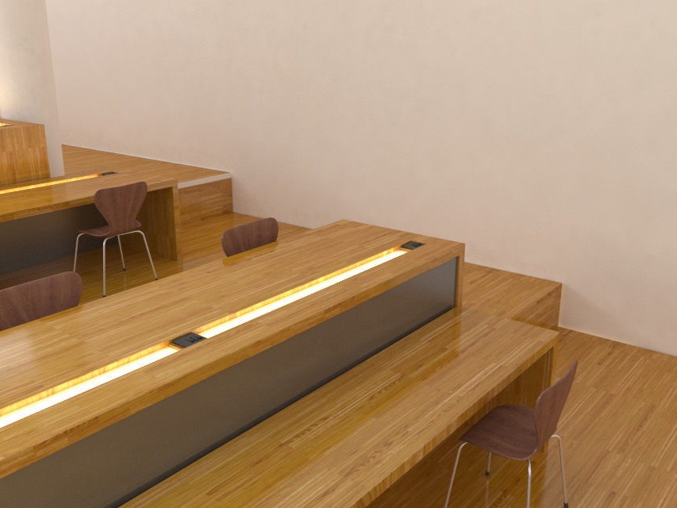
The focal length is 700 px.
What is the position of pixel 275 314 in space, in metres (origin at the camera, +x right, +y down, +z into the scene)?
(-0.23, 0.22, 2.60)

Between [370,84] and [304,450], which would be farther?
[370,84]

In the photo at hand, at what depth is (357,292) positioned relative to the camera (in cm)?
282

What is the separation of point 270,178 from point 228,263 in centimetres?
308

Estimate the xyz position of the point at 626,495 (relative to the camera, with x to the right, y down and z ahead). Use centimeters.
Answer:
(124, 104, 307)

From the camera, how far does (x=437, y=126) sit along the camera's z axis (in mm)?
5021

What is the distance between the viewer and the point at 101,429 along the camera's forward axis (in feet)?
6.36

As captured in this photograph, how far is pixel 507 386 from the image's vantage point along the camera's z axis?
3413mm

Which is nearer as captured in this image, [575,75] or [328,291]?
[328,291]

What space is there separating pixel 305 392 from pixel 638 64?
113 inches

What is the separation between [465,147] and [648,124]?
121 centimetres

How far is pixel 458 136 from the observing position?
16.2 feet

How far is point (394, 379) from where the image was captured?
2782mm

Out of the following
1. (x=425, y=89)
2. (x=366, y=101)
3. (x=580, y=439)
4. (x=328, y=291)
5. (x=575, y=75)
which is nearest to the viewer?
(x=328, y=291)

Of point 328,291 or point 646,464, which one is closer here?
point 328,291

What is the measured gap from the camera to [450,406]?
259cm

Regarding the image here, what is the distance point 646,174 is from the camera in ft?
13.9

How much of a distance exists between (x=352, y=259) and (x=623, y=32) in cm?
225

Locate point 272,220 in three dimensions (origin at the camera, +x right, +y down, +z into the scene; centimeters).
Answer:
(-34, -17, 361)

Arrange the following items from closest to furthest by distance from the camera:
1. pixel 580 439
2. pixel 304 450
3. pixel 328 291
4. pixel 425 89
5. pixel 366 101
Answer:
pixel 304 450
pixel 328 291
pixel 580 439
pixel 425 89
pixel 366 101

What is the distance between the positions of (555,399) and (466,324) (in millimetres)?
763

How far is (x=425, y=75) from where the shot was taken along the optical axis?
4.98 metres

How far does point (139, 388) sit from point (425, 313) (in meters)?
1.60
